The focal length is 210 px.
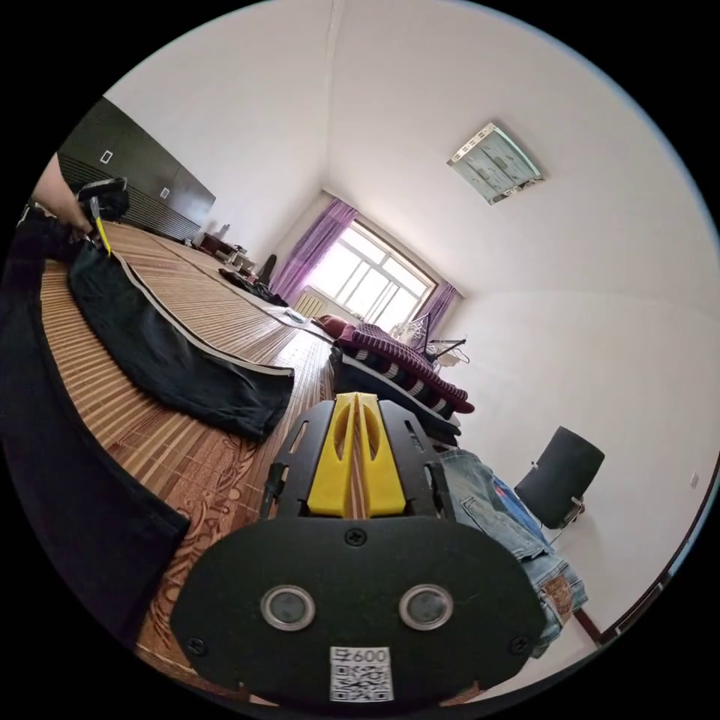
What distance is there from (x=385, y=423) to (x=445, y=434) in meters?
0.616

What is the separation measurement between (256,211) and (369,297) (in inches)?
120.16

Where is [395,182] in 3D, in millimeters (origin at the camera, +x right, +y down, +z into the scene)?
(618, -3112, 2702)

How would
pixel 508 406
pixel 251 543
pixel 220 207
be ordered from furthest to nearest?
pixel 508 406
pixel 220 207
pixel 251 543

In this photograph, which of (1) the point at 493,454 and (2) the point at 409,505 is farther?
(1) the point at 493,454

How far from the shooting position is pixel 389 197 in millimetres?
3133

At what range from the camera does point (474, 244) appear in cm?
311.9

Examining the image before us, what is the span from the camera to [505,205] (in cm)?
194.6

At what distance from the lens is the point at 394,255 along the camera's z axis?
14.950 ft

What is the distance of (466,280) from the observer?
427.2 centimetres

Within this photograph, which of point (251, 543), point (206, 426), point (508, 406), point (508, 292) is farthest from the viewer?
point (508, 292)

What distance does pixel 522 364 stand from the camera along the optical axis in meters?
2.690

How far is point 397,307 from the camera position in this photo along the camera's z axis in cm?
498.2

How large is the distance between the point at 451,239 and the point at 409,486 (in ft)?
14.758

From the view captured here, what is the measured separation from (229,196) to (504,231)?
3.897 metres

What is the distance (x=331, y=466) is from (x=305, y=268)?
4.674 meters

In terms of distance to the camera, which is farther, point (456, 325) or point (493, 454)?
point (456, 325)

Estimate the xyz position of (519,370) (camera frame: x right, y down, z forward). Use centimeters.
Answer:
(248.5, 5.6, 269.8)

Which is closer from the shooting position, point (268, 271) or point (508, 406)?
point (508, 406)

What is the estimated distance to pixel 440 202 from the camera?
2.663 m

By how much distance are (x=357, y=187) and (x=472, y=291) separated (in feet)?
11.547

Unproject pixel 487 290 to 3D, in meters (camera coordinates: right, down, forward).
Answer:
(2.937, -1.743, 4.076)

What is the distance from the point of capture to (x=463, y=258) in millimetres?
3647
